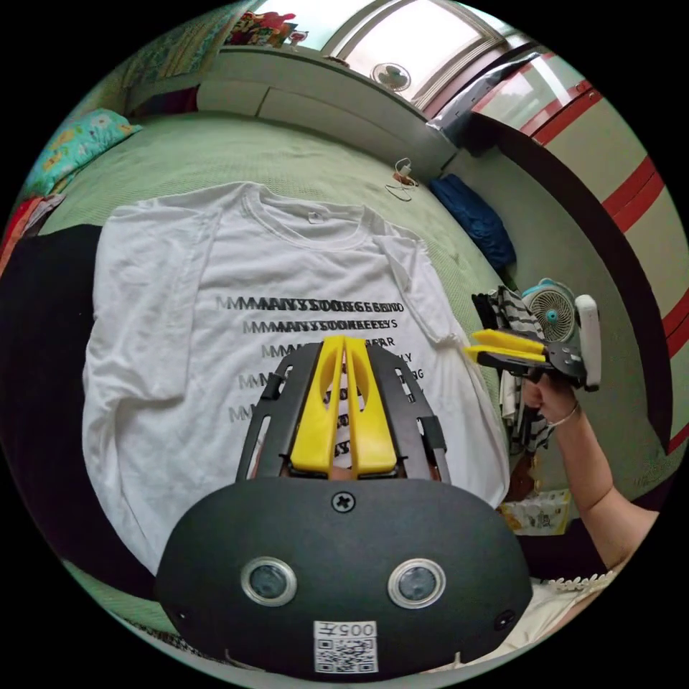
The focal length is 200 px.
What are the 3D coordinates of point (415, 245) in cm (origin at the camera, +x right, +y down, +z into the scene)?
(17.9, -27.6, 48.3)

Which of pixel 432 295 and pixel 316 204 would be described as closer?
pixel 316 204

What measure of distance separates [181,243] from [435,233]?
86.1 centimetres

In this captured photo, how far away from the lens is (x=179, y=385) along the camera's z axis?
15.9cm

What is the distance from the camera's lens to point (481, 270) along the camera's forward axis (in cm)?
84.4

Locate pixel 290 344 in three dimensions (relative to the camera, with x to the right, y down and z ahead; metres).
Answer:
(-0.072, -0.006, 0.243)

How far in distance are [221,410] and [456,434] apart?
374 millimetres

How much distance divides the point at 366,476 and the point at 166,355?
8.62 inches

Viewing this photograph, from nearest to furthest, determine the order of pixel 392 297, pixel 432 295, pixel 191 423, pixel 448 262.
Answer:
pixel 191 423 → pixel 392 297 → pixel 432 295 → pixel 448 262

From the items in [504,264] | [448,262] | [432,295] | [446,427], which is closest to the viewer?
[446,427]

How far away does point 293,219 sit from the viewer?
316mm

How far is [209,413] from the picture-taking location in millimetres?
169

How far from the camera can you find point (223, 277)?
0.219 m

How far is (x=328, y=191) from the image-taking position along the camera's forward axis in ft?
1.509

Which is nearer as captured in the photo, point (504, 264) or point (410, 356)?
point (410, 356)

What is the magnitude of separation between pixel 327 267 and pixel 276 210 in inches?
6.03

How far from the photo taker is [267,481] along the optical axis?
0.049 meters

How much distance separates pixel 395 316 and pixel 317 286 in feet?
0.496

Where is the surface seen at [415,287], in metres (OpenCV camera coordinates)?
(0.150, -0.137, 0.422)

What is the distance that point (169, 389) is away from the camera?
151mm

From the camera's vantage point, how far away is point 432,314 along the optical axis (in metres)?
0.410

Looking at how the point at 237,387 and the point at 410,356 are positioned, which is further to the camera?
the point at 410,356

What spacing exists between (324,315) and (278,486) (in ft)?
0.827
